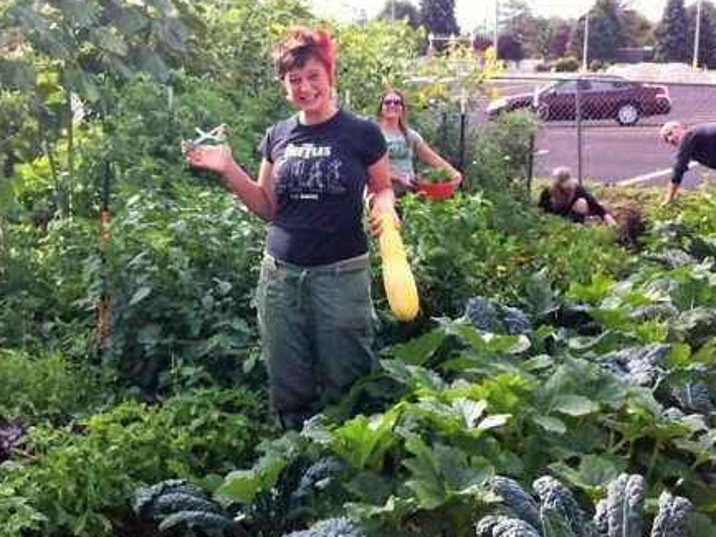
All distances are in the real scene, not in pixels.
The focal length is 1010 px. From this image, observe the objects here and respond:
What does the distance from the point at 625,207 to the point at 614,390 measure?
7.93 m

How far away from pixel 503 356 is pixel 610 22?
6167 cm

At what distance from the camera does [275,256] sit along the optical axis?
392 centimetres

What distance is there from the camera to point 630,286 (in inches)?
188

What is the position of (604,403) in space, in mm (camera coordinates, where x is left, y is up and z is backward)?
(-809, -448, -3402)

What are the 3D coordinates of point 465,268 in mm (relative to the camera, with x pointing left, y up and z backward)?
(-511, -2, -4905)

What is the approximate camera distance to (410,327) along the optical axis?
4713mm

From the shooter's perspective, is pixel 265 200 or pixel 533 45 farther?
pixel 533 45

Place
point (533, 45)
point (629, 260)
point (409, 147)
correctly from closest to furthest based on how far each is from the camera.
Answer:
1. point (629, 260)
2. point (409, 147)
3. point (533, 45)

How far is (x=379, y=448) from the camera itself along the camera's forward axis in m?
3.12

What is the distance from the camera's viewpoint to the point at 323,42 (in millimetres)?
3695

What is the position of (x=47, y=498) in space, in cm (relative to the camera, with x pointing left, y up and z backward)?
(93, -69, -295)

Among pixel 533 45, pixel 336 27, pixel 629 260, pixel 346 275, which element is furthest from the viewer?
pixel 533 45

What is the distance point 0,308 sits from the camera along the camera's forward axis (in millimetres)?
5126

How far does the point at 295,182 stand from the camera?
379 centimetres

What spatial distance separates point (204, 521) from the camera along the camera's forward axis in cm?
304

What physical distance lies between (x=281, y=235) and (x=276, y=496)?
1104 millimetres

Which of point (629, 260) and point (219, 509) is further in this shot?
point (629, 260)

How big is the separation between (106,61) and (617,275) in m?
3.52

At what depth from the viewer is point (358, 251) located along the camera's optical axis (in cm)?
392

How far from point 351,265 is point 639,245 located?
16.8ft

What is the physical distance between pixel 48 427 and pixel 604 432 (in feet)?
6.28

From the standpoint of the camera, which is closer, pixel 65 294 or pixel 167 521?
pixel 167 521
